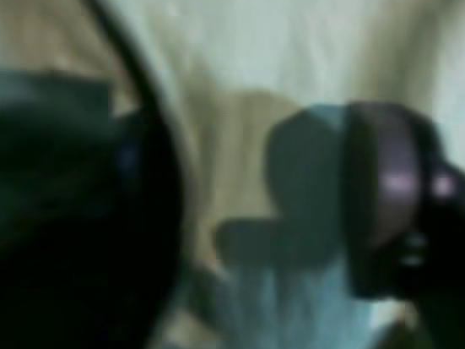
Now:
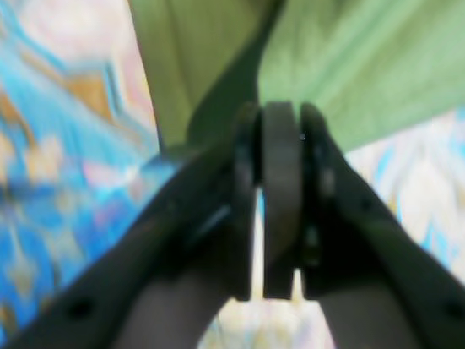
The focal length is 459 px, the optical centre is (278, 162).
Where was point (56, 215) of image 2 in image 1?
out of view
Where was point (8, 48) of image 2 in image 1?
out of view
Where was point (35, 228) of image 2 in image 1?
out of view
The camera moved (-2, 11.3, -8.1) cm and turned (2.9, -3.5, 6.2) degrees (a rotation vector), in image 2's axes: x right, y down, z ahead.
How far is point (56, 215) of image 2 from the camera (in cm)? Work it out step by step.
Match in image 1: out of view, so can't triangulate
Depth ≈ 18.1 cm
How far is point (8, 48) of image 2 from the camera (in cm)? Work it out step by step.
Match in image 1: out of view, so can't triangulate
Depth ≈ 17.1 cm
